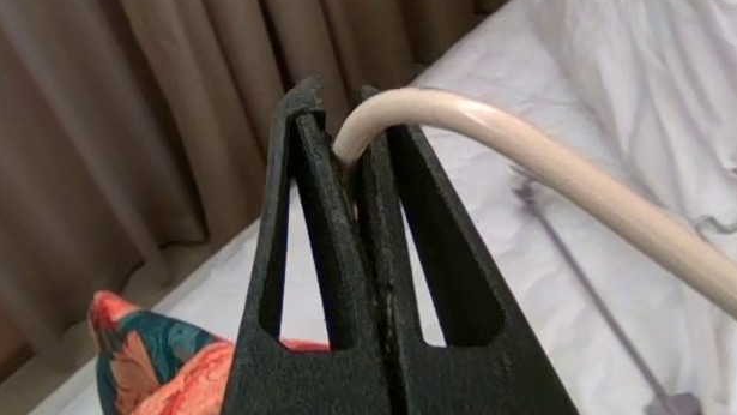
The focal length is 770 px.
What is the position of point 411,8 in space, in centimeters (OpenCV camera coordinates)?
(11.4, -54.7, 210.8)

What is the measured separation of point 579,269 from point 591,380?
0.502 feet

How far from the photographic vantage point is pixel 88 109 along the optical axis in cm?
163.1

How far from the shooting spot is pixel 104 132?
1687 mm

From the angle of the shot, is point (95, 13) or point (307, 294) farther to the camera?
point (95, 13)

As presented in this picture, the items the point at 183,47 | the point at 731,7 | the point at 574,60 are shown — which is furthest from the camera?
the point at 183,47

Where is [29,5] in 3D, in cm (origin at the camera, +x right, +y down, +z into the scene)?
(-68.2, -40.4, 145.9)

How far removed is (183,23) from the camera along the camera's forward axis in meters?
1.532

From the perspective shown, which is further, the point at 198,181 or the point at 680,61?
the point at 198,181

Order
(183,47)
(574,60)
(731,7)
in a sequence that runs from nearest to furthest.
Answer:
(731,7) < (574,60) < (183,47)

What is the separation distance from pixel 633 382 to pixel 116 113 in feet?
4.064

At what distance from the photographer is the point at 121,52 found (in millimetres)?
1632

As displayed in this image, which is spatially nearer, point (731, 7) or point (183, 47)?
point (731, 7)

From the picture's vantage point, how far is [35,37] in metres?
1.474

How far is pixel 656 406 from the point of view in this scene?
87.4 cm

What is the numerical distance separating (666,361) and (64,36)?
1265 mm

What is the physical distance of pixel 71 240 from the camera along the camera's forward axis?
5.770 feet

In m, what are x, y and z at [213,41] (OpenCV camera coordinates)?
(-0.341, -0.364, 1.643)

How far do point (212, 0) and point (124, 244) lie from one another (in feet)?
2.144

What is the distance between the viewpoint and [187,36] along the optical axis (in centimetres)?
155.4

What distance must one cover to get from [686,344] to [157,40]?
3.655 feet

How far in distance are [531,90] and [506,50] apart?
0.118m

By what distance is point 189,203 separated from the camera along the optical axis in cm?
191.8
